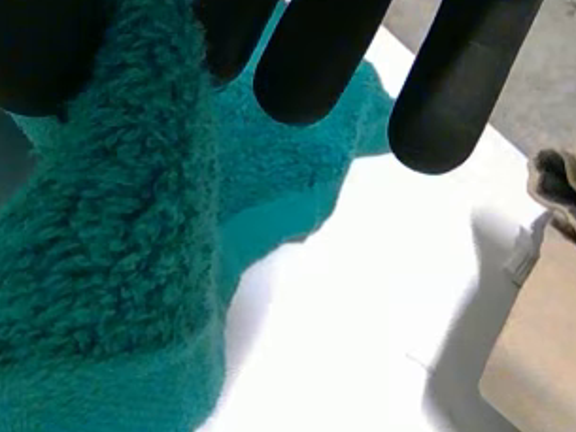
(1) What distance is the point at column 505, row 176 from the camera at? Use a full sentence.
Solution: In this image, the depth of the point at column 505, row 176 is roughly 504 millimeters.
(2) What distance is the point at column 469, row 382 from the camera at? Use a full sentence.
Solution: In this image, the depth of the point at column 469, row 382 is roughly 276 millimeters.
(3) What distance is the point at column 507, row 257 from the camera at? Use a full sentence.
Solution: In this image, the depth of the point at column 507, row 257 is roughly 386 millimeters.
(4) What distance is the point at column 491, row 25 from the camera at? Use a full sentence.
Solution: In this image, the depth of the point at column 491, row 25 is roughly 120 millimeters.
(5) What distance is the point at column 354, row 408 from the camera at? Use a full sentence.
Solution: In this image, the depth of the point at column 354, row 408 is roughly 225 millimeters.
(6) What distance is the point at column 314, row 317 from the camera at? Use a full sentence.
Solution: In this image, the depth of the point at column 314, row 317 is roughly 240 millimeters.
